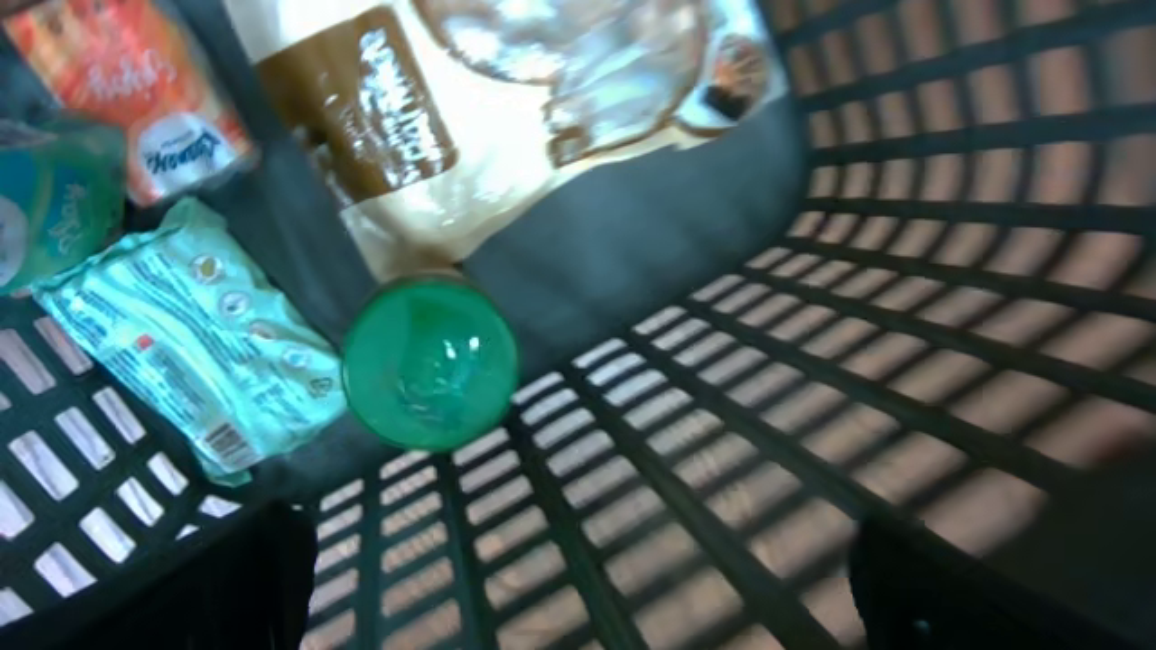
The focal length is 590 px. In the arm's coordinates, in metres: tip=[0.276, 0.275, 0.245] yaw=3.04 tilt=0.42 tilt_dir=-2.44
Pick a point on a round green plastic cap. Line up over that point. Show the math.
Round green plastic cap: pixel (428, 362)
Where the gripper would land: (473, 360)
Gap right in the image ~ -0.016 m
Gap up in the image ~ 0.000 m
Image right, in the arm's axes = (cos(yaw), sin(yaw)) = (cos(3.04), sin(3.04)) = (-0.995, 0.101)
Image up, in the arm's axes = (-sin(yaw), cos(yaw)) = (-0.101, -0.995)
Move = gap right * image right + gap up * image up = -0.016 * (-0.995, 0.101) + 0.000 * (-0.101, -0.995) = (0.016, -0.002) m
New position = tip + move = (0.276, 0.275) + (0.016, -0.002) = (0.292, 0.273) m
Length of the move = sqrt(0.016**2 + (-0.002)**2) = 0.016 m
Lined up before the move (within 0.02 m)? 0.016 < 0.02, so yes
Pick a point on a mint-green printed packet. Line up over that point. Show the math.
Mint-green printed packet: pixel (190, 334)
Where the gripper would land: (473, 360)
Gap right in the image ~ -0.113 m
Gap up in the image ~ 0.004 m
Image right, in the arm's axes = (cos(yaw), sin(yaw)) = (cos(3.04), sin(3.04)) = (-0.995, 0.101)
Image up, in the arm's axes = (-sin(yaw), cos(yaw)) = (-0.101, -0.995)
Move = gap right * image right + gap up * image up = -0.113 * (-0.995, 0.101) + 0.004 * (-0.101, -0.995) = (0.112, -0.015) m
New position = tip + move = (0.276, 0.275) + (0.112, -0.015) = (0.388, 0.260) m
Length of the move = sqrt(0.112**2 + (-0.015)**2) = 0.113 m
Lined up before the move (within 0.02 m)? 0.113 >= 0.02, so no
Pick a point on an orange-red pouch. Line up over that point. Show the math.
Orange-red pouch: pixel (156, 82)
Where the gripper would land: (473, 360)
Gap right in the image ~ -0.114 m
Gap up in the image ~ 0.104 m
Image right, in the arm's axes = (cos(yaw), sin(yaw)) = (cos(3.04), sin(3.04)) = (-0.995, 0.101)
Image up, in the arm's axes = (-sin(yaw), cos(yaw)) = (-0.101, -0.995)
Move = gap right * image right + gap up * image up = -0.114 * (-0.995, 0.101) + 0.104 * (-0.101, -0.995) = (0.103, -0.115) m
New position = tip + move = (0.276, 0.275) + (0.103, -0.115) = (0.379, 0.160) m
Length of the move = sqrt(0.103**2 + (-0.115)**2) = 0.154 m
Lined up before the move (within 0.02 m)? 0.154 >= 0.02, so no
